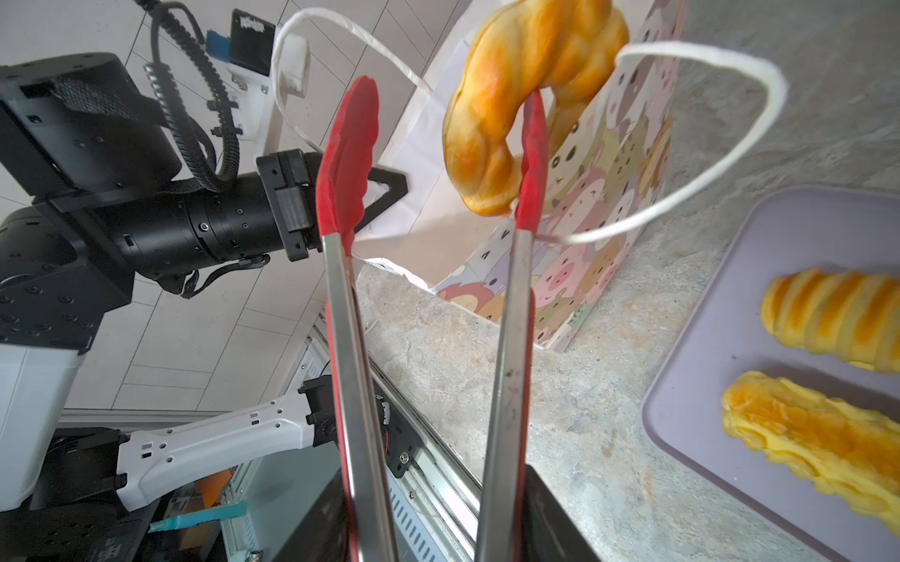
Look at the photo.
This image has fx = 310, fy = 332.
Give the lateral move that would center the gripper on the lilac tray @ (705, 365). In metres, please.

0.274 to the right

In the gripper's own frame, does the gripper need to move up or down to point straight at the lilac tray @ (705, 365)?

down

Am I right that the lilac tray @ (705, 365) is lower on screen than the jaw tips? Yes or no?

No

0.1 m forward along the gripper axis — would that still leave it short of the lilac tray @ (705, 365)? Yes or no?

Yes

